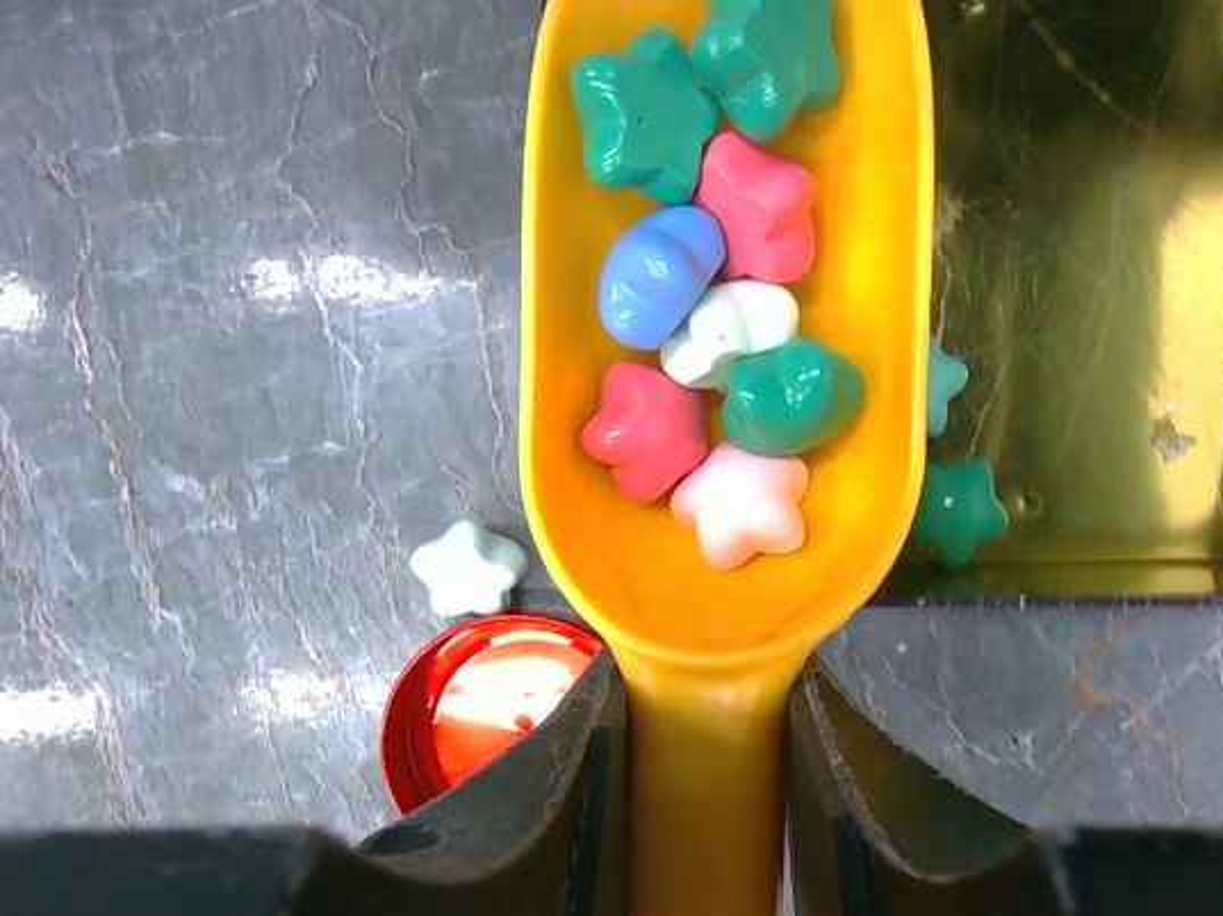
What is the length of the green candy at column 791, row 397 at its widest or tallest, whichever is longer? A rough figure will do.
I'd guess 2cm.

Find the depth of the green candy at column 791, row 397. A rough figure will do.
Looks like 14cm.

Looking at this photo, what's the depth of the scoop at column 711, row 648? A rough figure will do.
It's roughly 12cm from the lens.

